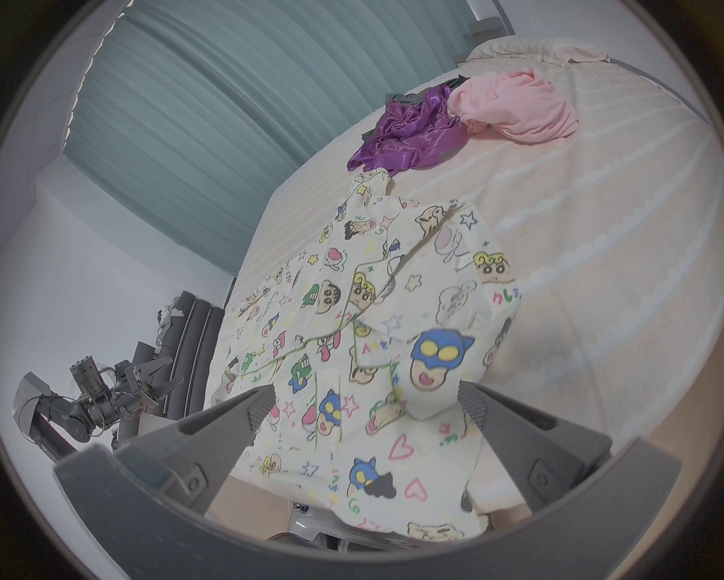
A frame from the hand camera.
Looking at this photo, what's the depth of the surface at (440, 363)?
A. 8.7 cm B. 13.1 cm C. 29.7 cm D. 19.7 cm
B
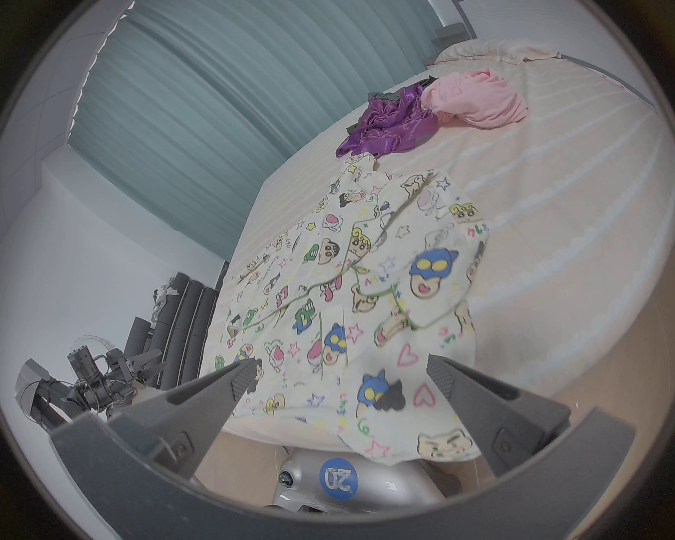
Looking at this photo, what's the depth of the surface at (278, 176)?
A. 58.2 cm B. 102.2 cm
B
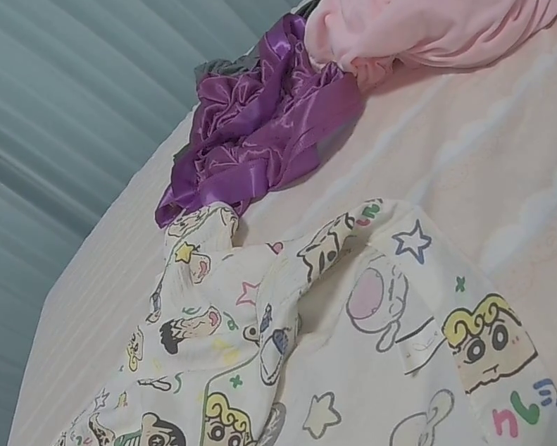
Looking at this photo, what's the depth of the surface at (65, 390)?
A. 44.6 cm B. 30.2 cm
A
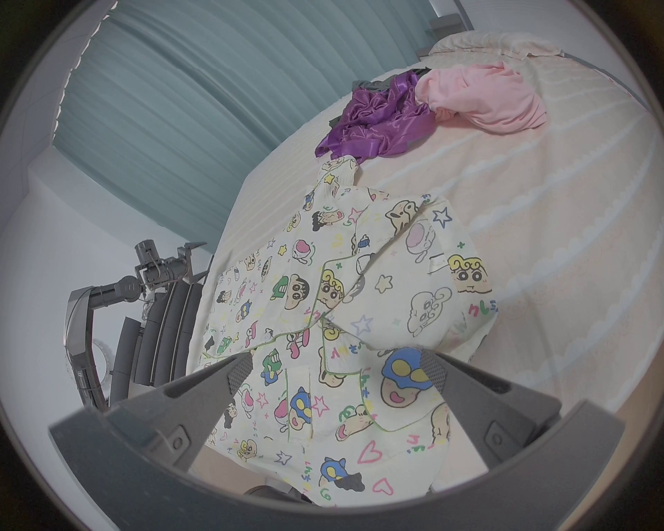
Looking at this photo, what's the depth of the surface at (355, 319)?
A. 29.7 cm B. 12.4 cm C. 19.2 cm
C
